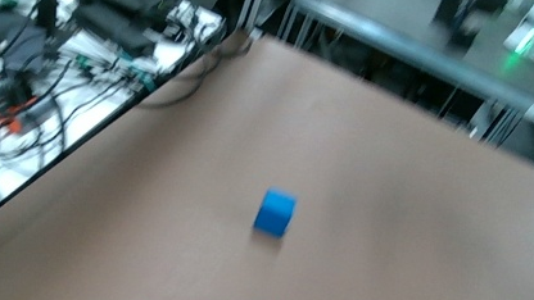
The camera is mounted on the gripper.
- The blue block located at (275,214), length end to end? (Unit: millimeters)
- About 67mm
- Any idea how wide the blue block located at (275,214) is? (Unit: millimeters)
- About 48mm
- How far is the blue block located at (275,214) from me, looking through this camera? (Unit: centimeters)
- About 77.6cm
